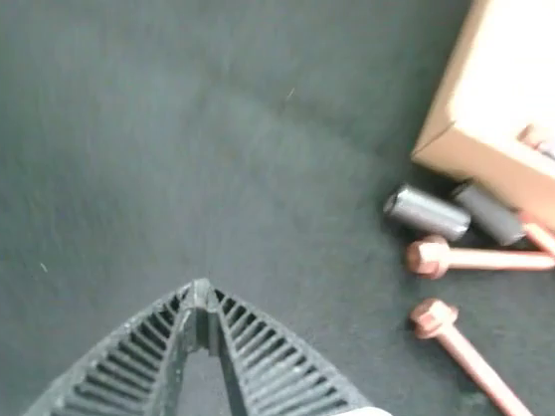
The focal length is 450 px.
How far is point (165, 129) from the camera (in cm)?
20.9
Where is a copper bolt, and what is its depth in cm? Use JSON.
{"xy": [431, 256], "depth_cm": 18.7}
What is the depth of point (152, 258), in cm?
19.2
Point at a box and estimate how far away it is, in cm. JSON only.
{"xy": [508, 79], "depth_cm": 22.5}
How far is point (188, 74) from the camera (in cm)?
21.8
